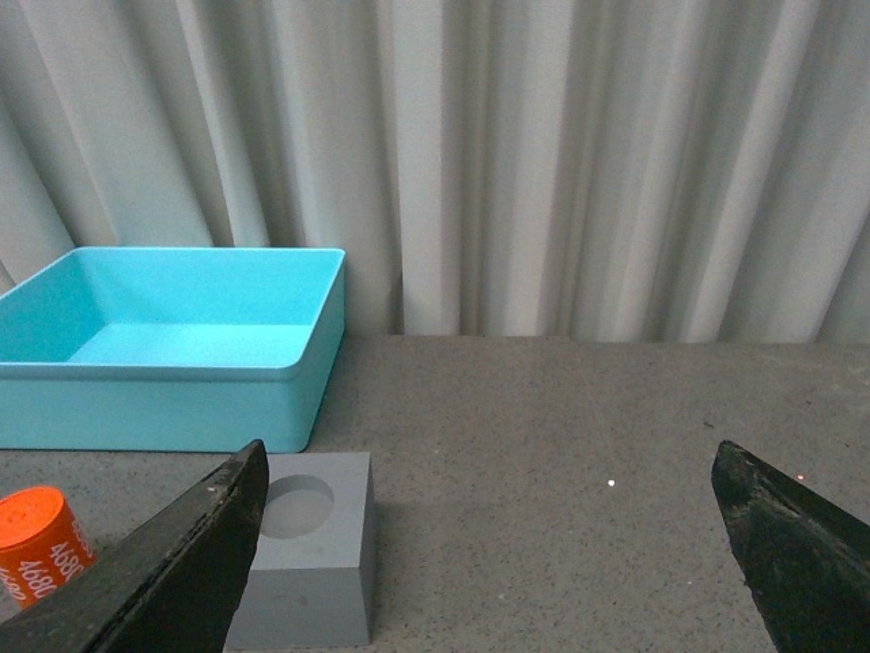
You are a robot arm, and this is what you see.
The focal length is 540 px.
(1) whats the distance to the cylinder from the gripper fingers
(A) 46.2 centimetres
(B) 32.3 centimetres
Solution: (B) 32.3 centimetres
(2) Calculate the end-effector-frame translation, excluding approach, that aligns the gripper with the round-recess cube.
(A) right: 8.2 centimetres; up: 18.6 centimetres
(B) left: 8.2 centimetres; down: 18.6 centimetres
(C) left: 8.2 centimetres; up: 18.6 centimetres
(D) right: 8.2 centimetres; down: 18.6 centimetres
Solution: (B) left: 8.2 centimetres; down: 18.6 centimetres
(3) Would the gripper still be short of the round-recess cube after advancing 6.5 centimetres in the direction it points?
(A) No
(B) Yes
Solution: (B) Yes
